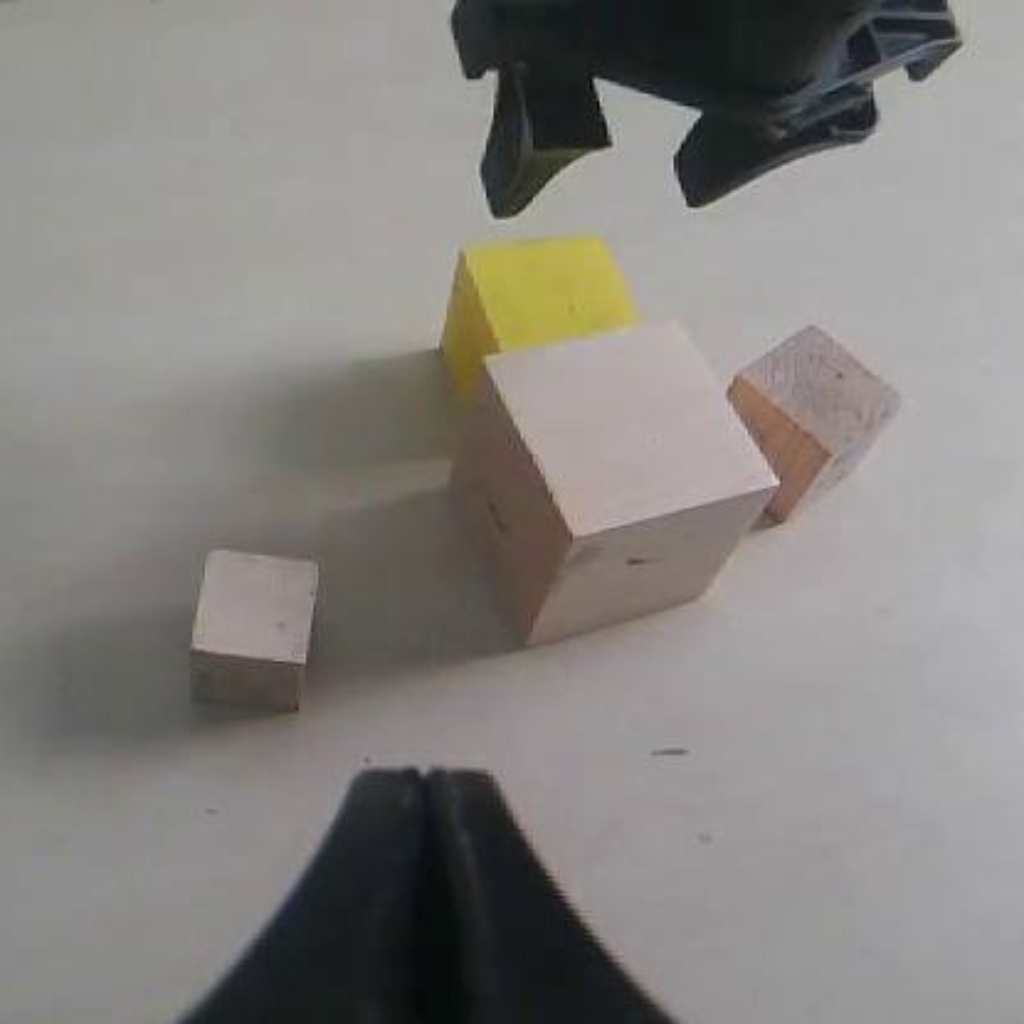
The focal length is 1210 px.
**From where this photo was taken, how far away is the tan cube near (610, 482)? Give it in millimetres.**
403 millimetres.

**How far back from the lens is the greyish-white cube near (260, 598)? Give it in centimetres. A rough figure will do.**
41 centimetres.

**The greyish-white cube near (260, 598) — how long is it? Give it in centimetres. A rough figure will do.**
5 centimetres.

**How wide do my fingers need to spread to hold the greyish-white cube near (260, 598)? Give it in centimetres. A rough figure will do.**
4 centimetres.

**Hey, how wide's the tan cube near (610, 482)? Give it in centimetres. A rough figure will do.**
11 centimetres.

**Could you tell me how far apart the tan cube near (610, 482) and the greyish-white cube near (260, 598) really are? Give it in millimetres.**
123 millimetres.

